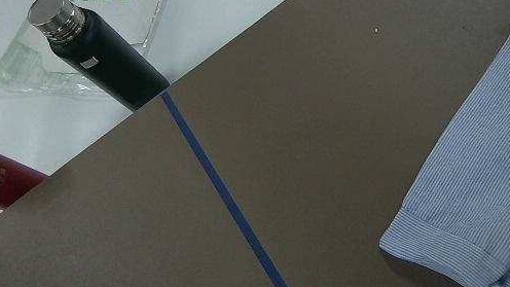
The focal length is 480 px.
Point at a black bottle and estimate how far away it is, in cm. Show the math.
Pixel: (79, 36)
Endpoints: (77, 69), (113, 30)
Apparent size = sqrt((113 - 77)**2 + (69 - 30)**2) = 53 px
Actual size ~ 6.6 cm
Distance from the camera = focal length * actual size / apparent size = 480 * 6.6 / 53 = 59.8 cm
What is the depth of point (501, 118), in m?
0.476
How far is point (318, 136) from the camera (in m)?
0.522
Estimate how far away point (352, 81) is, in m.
0.542
